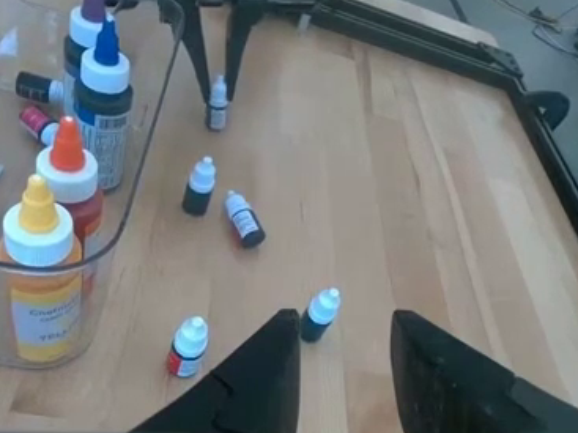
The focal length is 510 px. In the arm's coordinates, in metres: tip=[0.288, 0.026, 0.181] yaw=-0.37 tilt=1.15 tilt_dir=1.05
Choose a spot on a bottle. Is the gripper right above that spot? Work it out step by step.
Bottle: at (218, 115)
Spot straight below the gripper: below the image
Offset right in the image ≈ -0.032 m
Offset up in the image ≈ 0.328 m
Image right, in the arm's axes = (cos(yaw), sin(yaw)) = (cos(-0.37), sin(-0.37)) = (0.932, -0.362)
Image up, in the arm's axes = (-sin(yaw), cos(yaw)) = (0.362, 0.932)
Move = offset right × image right + offset up × image up = -0.032 × (0.932, -0.362) + 0.328 × (0.362, 0.932) = (0.089, 0.317) m
Goal = tip + move = (0.288, 0.026) + (0.089, 0.317) = (0.377, 0.343) m
Length of the move = √(0.089² + 0.317²) = 0.329 m
Lined up (within 0.02 m)? 0.329 ≥ 0.02, so no
